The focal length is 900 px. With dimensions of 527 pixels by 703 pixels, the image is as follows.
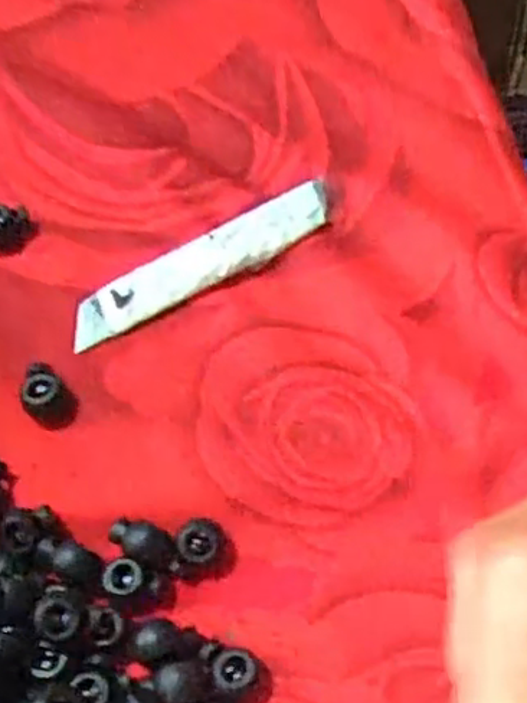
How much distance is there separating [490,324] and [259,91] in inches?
5.44

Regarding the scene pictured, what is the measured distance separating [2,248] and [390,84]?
6.45 inches

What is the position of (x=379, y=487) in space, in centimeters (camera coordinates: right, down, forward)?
(3.7, 4.3, 28.3)

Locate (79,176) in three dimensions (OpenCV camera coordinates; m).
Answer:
(-0.070, -0.066, 0.355)

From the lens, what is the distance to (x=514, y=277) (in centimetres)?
32.3

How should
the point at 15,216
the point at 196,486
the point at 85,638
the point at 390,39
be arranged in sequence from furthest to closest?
the point at 390,39
the point at 15,216
the point at 196,486
the point at 85,638

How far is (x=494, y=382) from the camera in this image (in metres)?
0.298

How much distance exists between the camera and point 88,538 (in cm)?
28.3

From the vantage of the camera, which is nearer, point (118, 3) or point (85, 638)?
point (85, 638)

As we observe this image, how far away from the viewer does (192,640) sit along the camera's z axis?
0.866 ft

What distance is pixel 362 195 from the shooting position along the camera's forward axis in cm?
33.9

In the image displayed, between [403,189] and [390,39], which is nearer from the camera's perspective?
[403,189]

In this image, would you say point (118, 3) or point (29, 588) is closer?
point (29, 588)

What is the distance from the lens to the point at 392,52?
380mm

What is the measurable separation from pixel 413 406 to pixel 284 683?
0.099 metres

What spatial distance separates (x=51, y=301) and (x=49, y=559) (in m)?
0.101

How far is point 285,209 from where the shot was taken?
0.333 meters

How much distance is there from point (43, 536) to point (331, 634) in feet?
0.307

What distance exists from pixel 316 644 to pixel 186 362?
10.6cm

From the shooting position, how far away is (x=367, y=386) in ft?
0.983

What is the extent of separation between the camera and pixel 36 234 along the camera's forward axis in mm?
341

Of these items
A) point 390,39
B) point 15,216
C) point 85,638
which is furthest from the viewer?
point 390,39

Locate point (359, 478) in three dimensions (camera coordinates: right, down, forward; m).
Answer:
(0.031, 0.041, 0.284)
